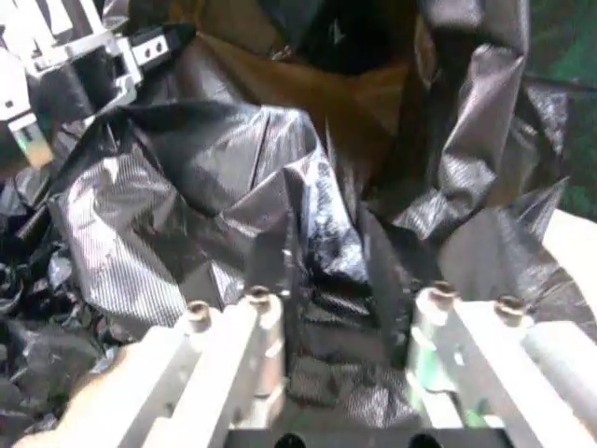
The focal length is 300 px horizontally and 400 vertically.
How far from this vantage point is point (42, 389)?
2.001 feet

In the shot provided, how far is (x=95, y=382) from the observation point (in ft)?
2.088

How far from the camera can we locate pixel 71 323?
25.73 inches
